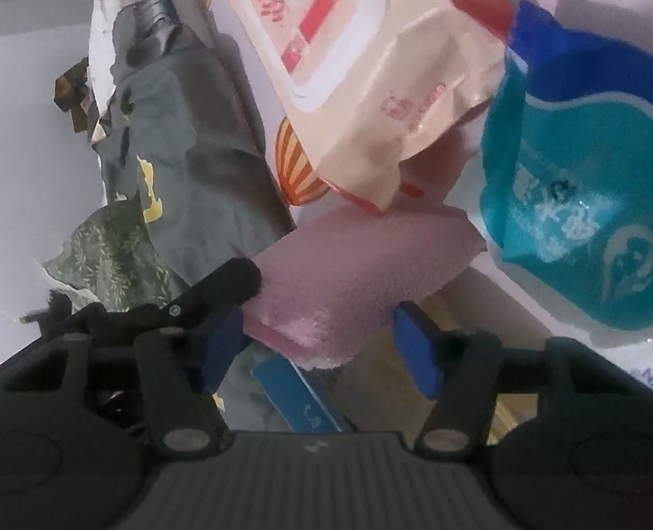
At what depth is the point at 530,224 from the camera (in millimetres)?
131

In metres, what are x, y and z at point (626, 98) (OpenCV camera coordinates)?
(0.081, -0.042, 0.092)

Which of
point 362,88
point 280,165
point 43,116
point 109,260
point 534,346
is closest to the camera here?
point 362,88

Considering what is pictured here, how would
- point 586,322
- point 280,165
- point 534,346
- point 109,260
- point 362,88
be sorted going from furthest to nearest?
point 109,260
point 280,165
point 534,346
point 362,88
point 586,322

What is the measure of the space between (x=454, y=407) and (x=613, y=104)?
0.091 metres

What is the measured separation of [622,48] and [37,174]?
104.97 inches

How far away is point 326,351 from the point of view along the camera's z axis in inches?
5.21

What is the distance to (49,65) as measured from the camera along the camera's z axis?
193.6 centimetres

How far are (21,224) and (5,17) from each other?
3.715 ft

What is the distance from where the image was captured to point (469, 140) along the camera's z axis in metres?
0.187

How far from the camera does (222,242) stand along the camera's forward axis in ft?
1.022

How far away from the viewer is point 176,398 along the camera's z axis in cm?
7.1

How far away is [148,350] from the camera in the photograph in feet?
0.278

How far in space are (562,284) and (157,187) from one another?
12.96 inches

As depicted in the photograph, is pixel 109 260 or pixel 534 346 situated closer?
pixel 534 346

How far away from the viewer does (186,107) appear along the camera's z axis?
0.950ft

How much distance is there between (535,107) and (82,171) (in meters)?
2.625

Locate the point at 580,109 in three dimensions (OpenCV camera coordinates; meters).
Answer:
(0.073, -0.042, 0.105)

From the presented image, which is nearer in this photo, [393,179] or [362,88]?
[362,88]

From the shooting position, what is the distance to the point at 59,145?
2184 millimetres

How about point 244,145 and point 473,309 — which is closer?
point 473,309

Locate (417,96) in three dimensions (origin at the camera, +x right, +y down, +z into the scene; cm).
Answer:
(3.6, -6.4, 16.0)

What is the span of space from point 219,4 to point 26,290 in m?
2.231
